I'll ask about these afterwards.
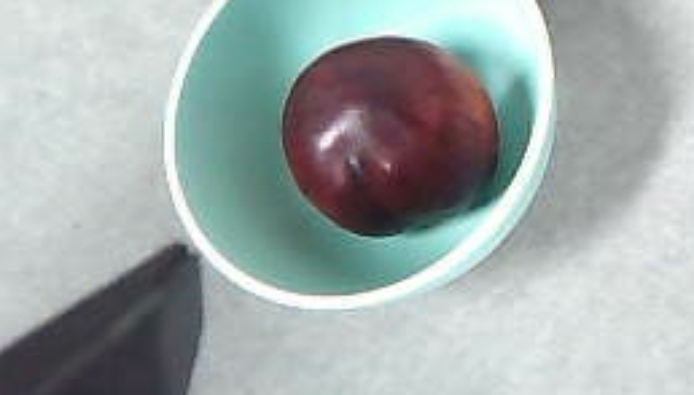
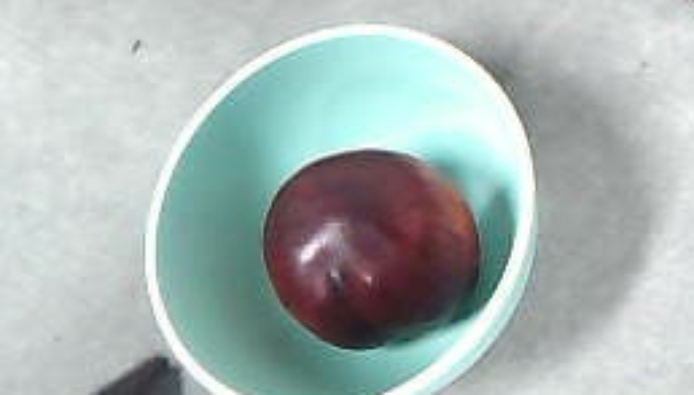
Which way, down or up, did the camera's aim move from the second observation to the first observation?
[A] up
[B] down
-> [B] down
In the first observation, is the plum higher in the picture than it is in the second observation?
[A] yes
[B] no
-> [A] yes
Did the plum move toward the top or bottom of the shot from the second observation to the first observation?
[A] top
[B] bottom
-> [A] top
